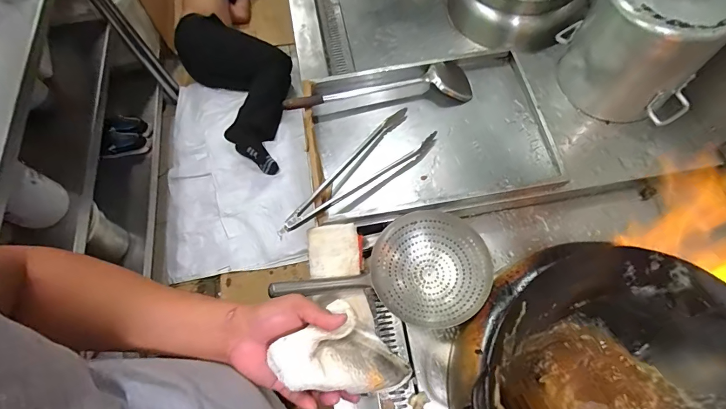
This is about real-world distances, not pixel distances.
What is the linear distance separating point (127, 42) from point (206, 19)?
0.365 m

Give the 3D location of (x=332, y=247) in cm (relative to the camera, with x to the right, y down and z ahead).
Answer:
(-6.3, 8.8, 75.5)

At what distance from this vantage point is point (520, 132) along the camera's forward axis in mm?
850

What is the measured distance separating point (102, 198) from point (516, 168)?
1.628 m

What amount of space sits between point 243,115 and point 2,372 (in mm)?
1601

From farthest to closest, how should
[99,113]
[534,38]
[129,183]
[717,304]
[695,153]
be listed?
1. [129,183]
2. [99,113]
3. [534,38]
4. [695,153]
5. [717,304]

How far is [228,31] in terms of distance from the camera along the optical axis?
1.785 m

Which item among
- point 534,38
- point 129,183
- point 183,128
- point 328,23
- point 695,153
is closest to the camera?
point 695,153

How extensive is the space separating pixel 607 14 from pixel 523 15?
25.6 cm

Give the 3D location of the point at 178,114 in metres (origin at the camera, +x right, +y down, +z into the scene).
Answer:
(-0.922, -0.450, 1.838)

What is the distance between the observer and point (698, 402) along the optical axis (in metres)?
0.570

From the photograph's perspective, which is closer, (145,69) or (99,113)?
(99,113)

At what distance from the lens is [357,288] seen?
2.373 ft

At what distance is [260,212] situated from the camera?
162.9cm

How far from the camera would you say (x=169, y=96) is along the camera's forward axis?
180.0cm

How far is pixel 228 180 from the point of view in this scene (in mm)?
1684

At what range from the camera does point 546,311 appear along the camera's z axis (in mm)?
601

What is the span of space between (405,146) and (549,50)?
497 millimetres

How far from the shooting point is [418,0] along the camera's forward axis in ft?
3.835

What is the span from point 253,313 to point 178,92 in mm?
1751

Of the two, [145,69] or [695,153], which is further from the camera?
[145,69]

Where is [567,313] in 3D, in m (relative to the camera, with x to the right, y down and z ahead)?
(0.342, 0.182, 0.614)

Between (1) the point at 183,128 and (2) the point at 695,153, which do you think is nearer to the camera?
(2) the point at 695,153
